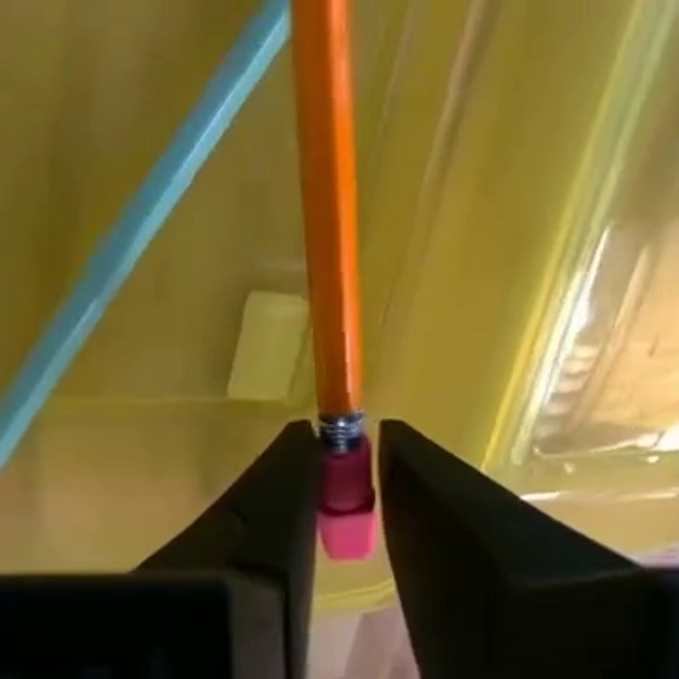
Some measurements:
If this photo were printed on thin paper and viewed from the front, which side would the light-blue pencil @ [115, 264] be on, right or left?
left

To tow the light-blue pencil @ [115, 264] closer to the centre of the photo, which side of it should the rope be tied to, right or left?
right

